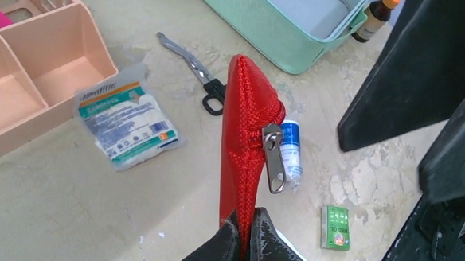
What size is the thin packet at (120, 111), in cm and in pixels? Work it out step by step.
True size ≈ 9.9 cm
Opposite edges: (103, 80), (147, 158)
Size in pixels = √((147 − 103)² + (158 − 80)²) = 90 px
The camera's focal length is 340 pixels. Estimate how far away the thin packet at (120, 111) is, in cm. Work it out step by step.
Distance = focal length × true size / size in pixels = 340 × 9.9 / 90 = 37.4 cm
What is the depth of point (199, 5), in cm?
52.2
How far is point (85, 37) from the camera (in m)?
0.381
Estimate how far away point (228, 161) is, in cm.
12.3
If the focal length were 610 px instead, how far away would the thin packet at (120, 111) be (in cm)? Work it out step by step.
Distance = focal length × true size / size in pixels = 610 × 9.9 / 90 = 67.1 cm
